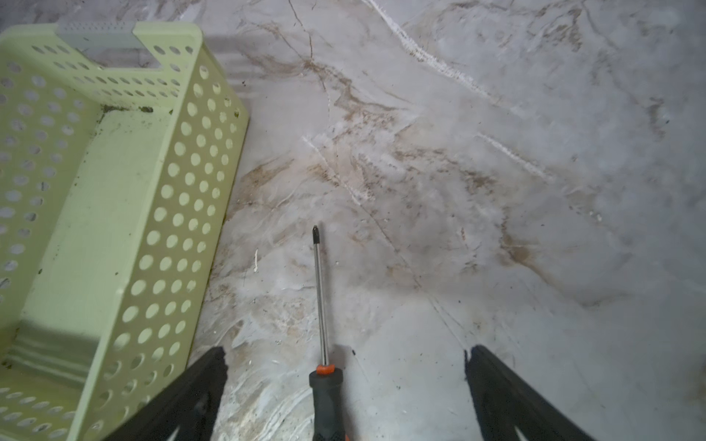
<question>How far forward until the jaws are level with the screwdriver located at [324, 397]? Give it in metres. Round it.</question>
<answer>0.04 m</answer>
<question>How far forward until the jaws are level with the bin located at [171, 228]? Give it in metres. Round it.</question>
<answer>0.09 m</answer>
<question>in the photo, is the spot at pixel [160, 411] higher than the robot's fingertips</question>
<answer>No</answer>
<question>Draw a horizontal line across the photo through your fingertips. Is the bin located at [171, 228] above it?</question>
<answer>Yes</answer>
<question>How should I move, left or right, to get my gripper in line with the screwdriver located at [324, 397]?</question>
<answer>Left</answer>
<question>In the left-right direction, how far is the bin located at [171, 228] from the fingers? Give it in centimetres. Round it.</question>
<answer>Left 13 cm</answer>
